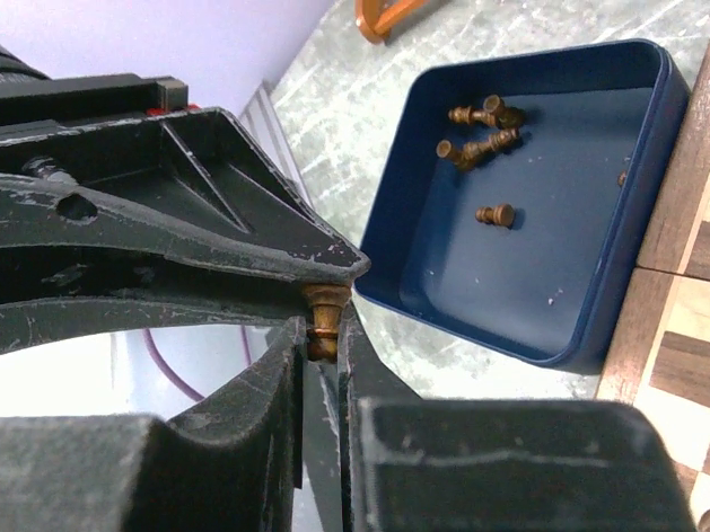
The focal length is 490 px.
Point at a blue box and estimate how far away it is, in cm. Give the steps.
Pixel: (517, 287)
Opposite edges: (469, 339), (564, 50)
Apparent span = √((564 - 469)² + (339 - 50)²) = 304 px
Real span ≈ 19.7 cm
Distance = focal length × real span / apparent span = 490 × 19.7 / 304 = 31.8 cm
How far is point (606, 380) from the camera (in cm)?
26.3
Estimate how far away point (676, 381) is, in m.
0.239
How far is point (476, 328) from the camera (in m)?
0.355
